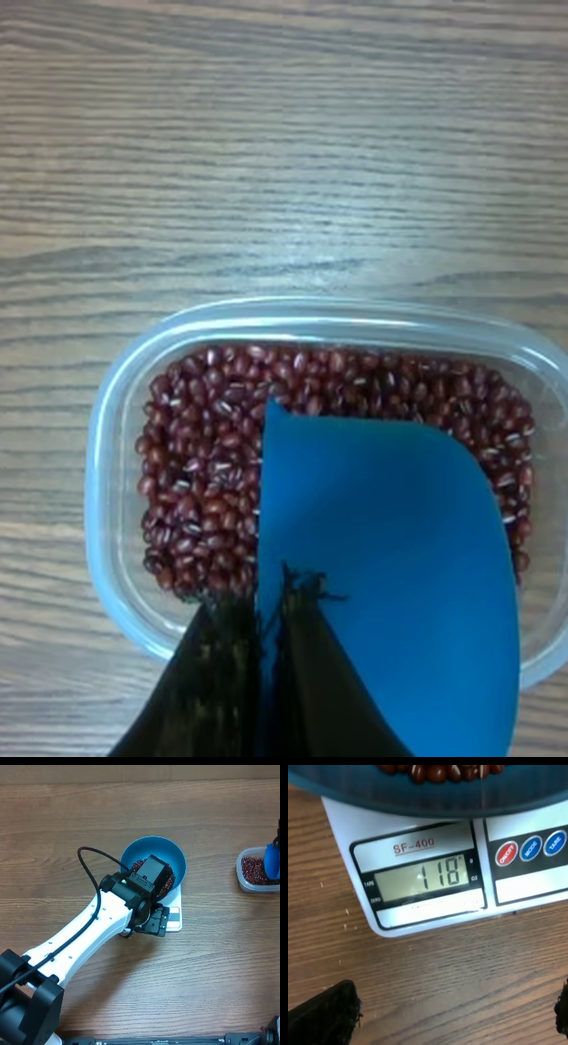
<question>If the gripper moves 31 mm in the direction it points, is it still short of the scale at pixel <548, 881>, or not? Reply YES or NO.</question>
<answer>YES</answer>
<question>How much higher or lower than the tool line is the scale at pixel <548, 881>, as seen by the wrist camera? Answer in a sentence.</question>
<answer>Aligning the fingers with the scale at pixel <548, 881>, as seen in the wrist camera, takes a vertical move of 17 mm up.</answer>
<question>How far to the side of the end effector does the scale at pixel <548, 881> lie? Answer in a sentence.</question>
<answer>Taken left-right from the claw, the scale at pixel <548, 881> is located 53 mm right.</answer>
